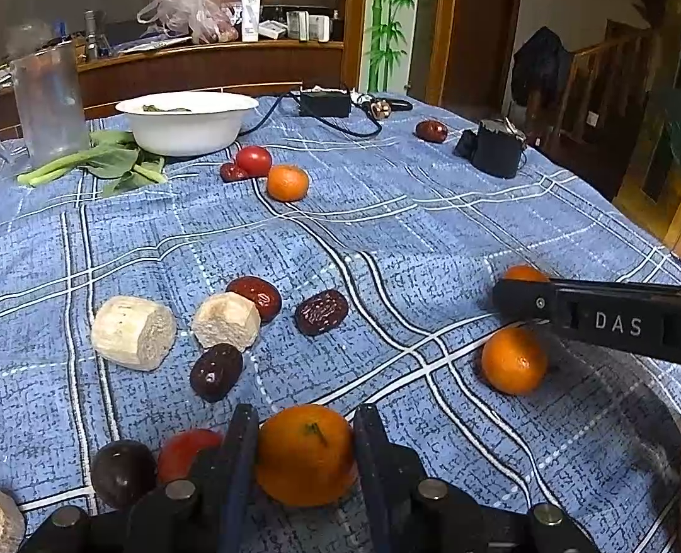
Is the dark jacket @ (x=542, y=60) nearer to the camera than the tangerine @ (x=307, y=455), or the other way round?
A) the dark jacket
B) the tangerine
B)
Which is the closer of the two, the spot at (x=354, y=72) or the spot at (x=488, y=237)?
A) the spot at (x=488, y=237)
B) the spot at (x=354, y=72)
A)
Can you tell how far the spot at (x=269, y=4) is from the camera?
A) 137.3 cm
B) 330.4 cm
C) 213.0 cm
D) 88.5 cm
D)
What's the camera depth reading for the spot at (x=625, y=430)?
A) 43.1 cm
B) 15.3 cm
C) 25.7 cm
B)
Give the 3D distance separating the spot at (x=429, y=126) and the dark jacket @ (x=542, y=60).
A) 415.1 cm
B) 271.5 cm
B)
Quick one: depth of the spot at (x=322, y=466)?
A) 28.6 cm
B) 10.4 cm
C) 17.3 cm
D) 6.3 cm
B)
